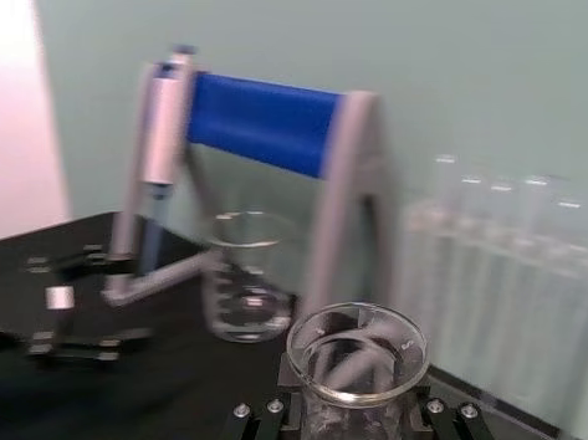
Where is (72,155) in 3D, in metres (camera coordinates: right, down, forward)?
(-0.433, -0.126, 0.990)

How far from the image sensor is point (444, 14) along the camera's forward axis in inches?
15.36

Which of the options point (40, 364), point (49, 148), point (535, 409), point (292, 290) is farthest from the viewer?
point (49, 148)

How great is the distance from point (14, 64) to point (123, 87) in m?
0.299

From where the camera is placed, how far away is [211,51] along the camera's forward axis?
1.998 feet

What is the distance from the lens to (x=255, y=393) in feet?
1.493

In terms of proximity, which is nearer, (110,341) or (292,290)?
(110,341)

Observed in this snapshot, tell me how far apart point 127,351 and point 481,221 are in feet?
0.911

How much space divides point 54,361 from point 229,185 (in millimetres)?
354

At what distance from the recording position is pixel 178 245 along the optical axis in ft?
2.428

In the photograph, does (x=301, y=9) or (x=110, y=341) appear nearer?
(x=110, y=341)

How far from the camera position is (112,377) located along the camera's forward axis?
47.1 cm

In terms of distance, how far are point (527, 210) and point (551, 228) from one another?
0.79 inches

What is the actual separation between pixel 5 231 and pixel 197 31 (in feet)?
2.160

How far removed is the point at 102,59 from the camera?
0.797m

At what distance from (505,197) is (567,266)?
0.063m

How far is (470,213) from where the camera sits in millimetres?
366

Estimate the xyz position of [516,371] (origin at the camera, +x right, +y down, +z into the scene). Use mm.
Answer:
(201, 137, 429)

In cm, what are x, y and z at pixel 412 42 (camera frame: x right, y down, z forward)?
(10.3, -15.5, 41.8)

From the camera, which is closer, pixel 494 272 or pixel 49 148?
pixel 494 272

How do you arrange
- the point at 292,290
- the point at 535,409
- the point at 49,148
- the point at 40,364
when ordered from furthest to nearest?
1. the point at 49,148
2. the point at 292,290
3. the point at 535,409
4. the point at 40,364

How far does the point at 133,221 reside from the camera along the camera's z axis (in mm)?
560

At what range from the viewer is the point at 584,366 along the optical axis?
384 mm
